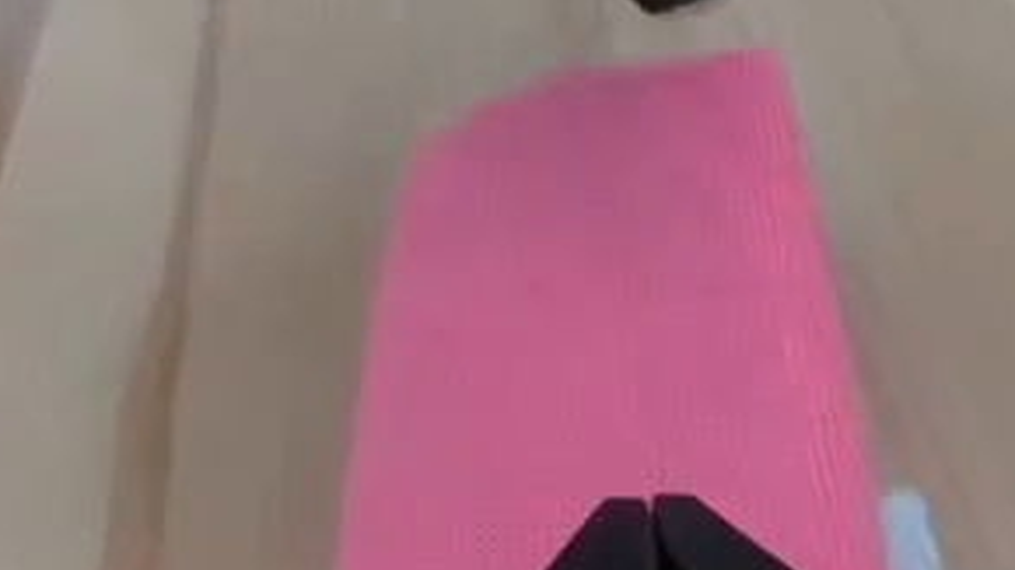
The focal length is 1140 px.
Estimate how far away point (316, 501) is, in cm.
19.1
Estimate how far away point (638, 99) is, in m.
0.235
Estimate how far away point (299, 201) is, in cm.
23.8
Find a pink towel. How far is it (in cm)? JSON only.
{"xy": [610, 340], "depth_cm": 19.4}
